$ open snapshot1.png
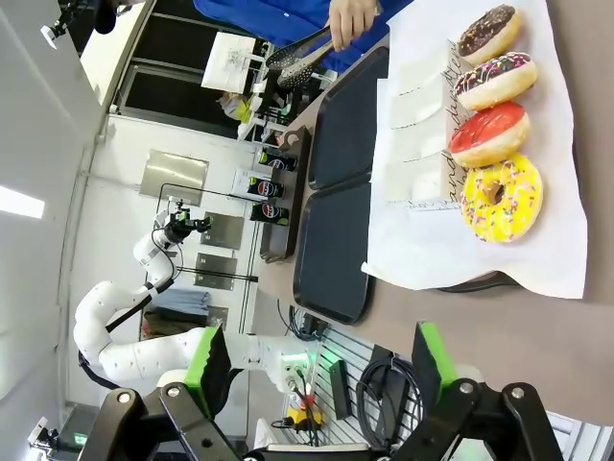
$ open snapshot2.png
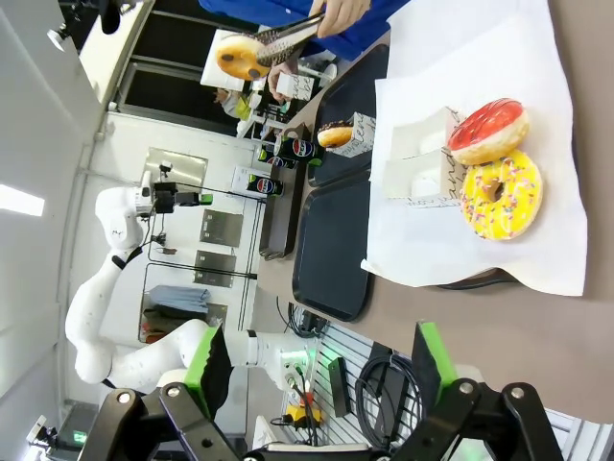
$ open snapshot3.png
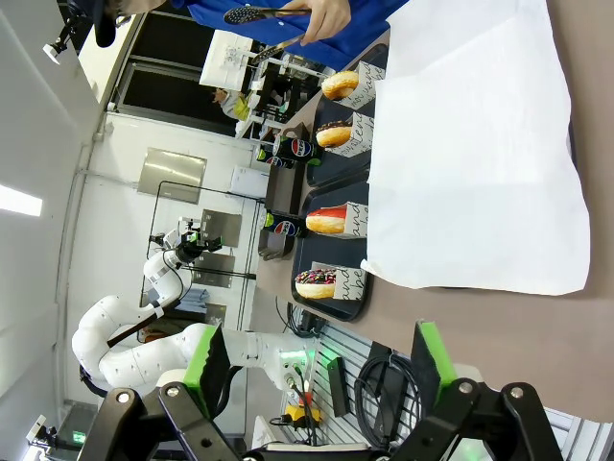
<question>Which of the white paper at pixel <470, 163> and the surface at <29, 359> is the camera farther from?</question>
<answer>the surface at <29, 359></answer>
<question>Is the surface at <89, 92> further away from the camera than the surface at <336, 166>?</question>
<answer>yes</answer>
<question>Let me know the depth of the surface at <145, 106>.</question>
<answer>4.15 m</answer>
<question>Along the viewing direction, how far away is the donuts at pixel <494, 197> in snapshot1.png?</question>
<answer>0.30 m</answer>
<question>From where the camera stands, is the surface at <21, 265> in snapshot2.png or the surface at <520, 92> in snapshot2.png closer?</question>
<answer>the surface at <520, 92> in snapshot2.png</answer>
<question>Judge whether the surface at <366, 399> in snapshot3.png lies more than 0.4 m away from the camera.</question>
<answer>yes</answer>
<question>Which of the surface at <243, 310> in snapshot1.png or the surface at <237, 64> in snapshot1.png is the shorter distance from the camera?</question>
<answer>the surface at <237, 64> in snapshot1.png</answer>
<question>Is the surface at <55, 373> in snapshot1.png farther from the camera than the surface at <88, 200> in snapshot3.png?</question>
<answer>no</answer>
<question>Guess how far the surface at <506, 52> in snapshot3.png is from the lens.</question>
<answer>0.30 m</answer>
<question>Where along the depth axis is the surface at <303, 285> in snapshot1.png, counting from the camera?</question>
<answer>0.79 m</answer>
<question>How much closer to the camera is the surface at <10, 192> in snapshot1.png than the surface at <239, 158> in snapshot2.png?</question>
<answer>2.51 m</answer>
